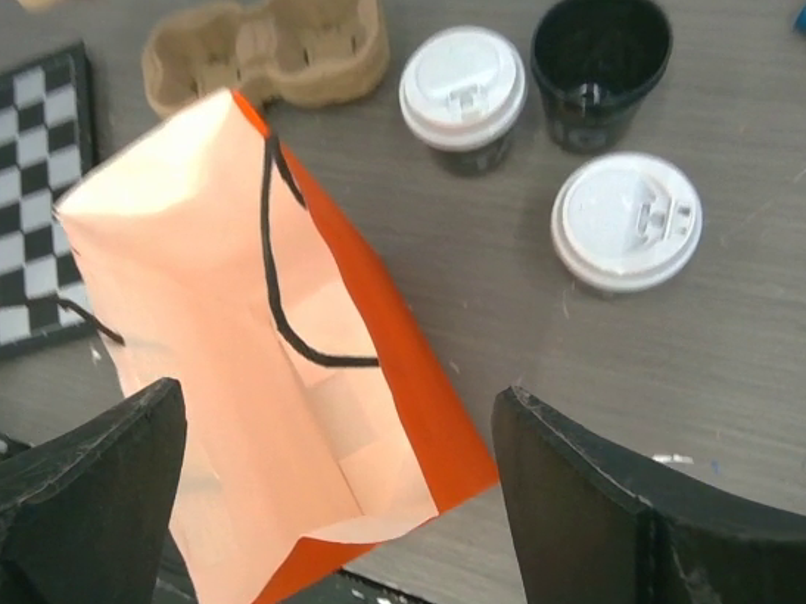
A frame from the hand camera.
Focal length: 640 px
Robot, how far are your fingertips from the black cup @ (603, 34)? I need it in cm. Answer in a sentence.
Measured from the fingertips, the black cup @ (603, 34) is 43.3 cm away.
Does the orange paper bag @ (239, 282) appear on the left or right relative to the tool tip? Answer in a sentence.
Measured against the claw, the orange paper bag lies left.
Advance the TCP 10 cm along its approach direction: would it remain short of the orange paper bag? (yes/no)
yes
